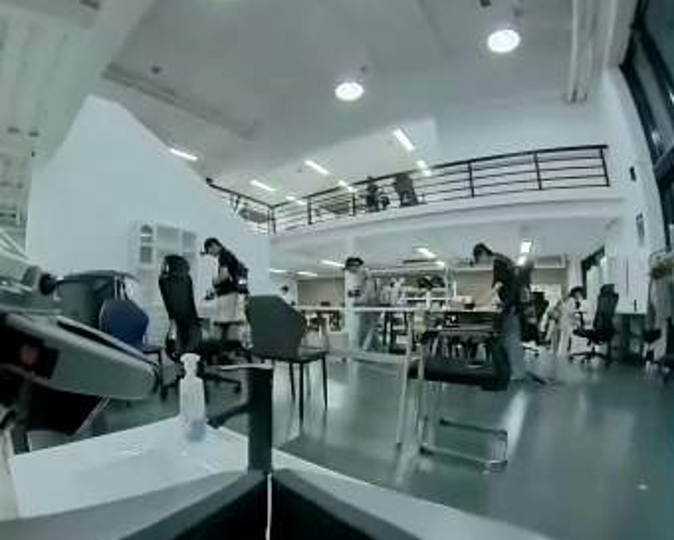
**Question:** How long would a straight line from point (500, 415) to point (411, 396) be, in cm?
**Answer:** 77.9cm.

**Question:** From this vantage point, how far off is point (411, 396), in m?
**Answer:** 2.533m.

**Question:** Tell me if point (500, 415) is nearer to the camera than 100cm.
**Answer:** No.

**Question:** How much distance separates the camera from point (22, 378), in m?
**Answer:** 0.132m.

